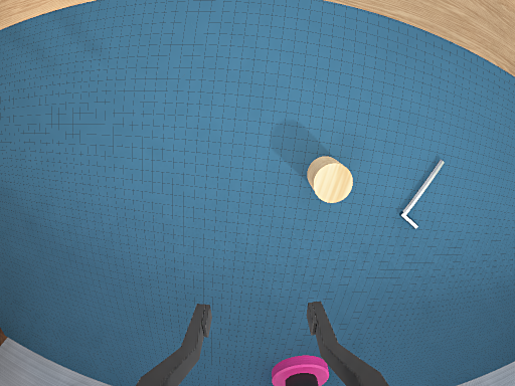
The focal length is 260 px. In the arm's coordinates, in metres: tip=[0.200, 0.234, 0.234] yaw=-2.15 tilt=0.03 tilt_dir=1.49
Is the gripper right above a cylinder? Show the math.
Cylinder: at (329, 179)
Spot straight below the gripper: (260, 205)
Error right in the image ≈ 0.059 m
Error up in the image ≈ 0.035 m
Image right, in the arm's axes = (cos(yaw), sin(yaw)) = (cos(-2.15), sin(-2.15)) = (-0.547, -0.837)
Image up, in the arm's axes = (-sin(yaw), cos(yaw)) = (0.837, -0.547)
Move = error right * image right + error up * image up = 0.059 * (-0.547, -0.837) + 0.035 * (0.837, -0.547) = (-0.003, -0.069) m
Goal = tip + move = (0.200, 0.234) + (-0.003, -0.069) = (0.197, 0.165) m
Distance to move = sqrt((-0.003)^2 + (-0.069)^2) = 0.069 m
Lined up (within 0.02 m)? 0.069 >= 0.02, so no
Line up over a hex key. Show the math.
Hex key: at (418, 195)
Spot straight below the gripper: (260, 205)
Error right in the image ≈ 0.174 m
Error up in the image ≈ 0.010 m
Image right, in the arm's axes = (cos(yaw), sin(yaw)) = (cos(-2.15), sin(-2.15)) = (-0.547, -0.837)
Image up, in the arm's axes = (-sin(yaw), cos(yaw)) = (0.837, -0.547)
Move = error right * image right + error up * image up = 0.174 * (-0.547, -0.837) + 0.010 * (0.837, -0.547) = (-0.087, -0.151) m
Goal = tip + move = (0.200, 0.234) + (-0.087, -0.151) = (0.113, 0.083) m
Distance to move = sqrt((-0.087)^2 + (-0.151)^2) = 0.174 m
Lined up to begin with (within 0.02 m)? 0.174 >= 0.02, so no
